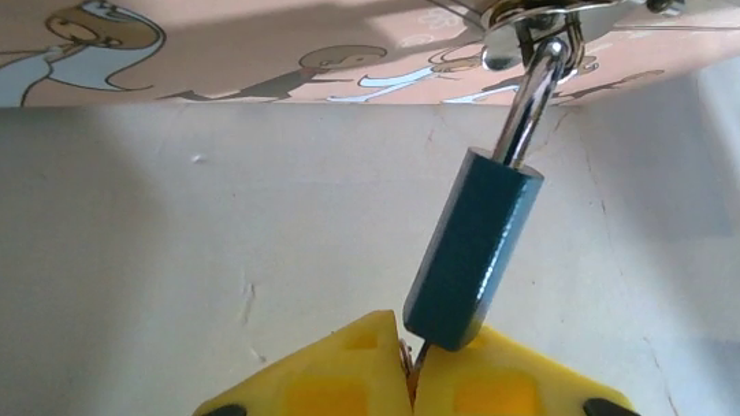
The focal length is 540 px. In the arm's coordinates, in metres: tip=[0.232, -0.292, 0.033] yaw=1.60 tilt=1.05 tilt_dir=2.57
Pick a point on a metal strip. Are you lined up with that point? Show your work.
Metal strip: at (408, 355)
Where the gripper would land if it went straight down: (342, 344)
Offset right in the image ≈ -0.012 m, ignoring height (the point only appears right of the landing spot because of the viewpoint)
Offset up in the image ≈ -0.002 m
Image right, in the arm's axes = (cos(yaw), sin(yaw)) = (cos(1.60), sin(1.60)) = (-0.029, 1.000)
Image up, in the arm's axes = (-sin(yaw), cos(yaw)) = (-1.000, -0.029)
Move = offset right · image right + offset up · image up = -0.012 · (-0.029, 1.000) + (-0.002) · (-1.000, -0.029) = (0.002, -0.012) m
New position = tip + move = (0.232, -0.292) + (0.002, -0.012) = (0.234, -0.304) m
Distance to move = √(0.002² + (-0.012)²) = 0.012 m
Lined up (within 0.02 m)? 0.012 < 0.02, so yes
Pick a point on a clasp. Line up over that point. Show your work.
Clasp: at (549, 22)
Where the gripper would land if it went straight down: (342, 344)
Offset right in the image ≈ -0.010 m, ignoring height (the point only appears right of the landing spot because of the viewpoint)
Offset up in the image ≈ 0.042 m
Image right, in the arm's axes = (cos(yaw), sin(yaw)) = (cos(1.60), sin(1.60)) = (-0.029, 1.000)
Image up, in the arm's axes = (-sin(yaw), cos(yaw)) = (-1.000, -0.029)
Move = offset right · image right + offset up · image up = -0.010 · (-0.029, 1.000) + 0.042 · (-1.000, -0.029) = (-0.042, -0.011) m
New position = tip + move = (0.232, -0.292) + (-0.042, -0.011) = (0.190, -0.303) m
Distance to move = √((-0.042)² + (-0.011)²) = 0.043 m
Lined up to begin with (within 0.02 m)? 0.043 ≥ 0.02, so no
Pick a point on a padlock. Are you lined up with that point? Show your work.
Padlock: at (476, 248)
Where the gripper would land if it went straight down: (342, 344)
Offset right in the image ≈ -0.016 m, ignoring height (the point only appears right of the landing spot because of the viewpoint)
Offset up in the image ≈ 0.011 m
Image right, in the arm's axes = (cos(yaw), sin(yaw)) = (cos(1.60), sin(1.60)) = (-0.029, 1.000)
Image up, in the arm's axes = (-sin(yaw), cos(yaw)) = (-1.000, -0.029)
Move = offset right · image right + offset up · image up = -0.016 · (-0.029, 1.000) + 0.011 · (-1.000, -0.029) = (-0.011, -0.016) m
New position = tip + move = (0.232, -0.292) + (-0.011, -0.016) = (0.221, -0.308) m
Distance to move = √((-0.011)² + (-0.016)²) = 0.019 m
Lined up (within 0.02 m)? 0.019 < 0.02, so yes
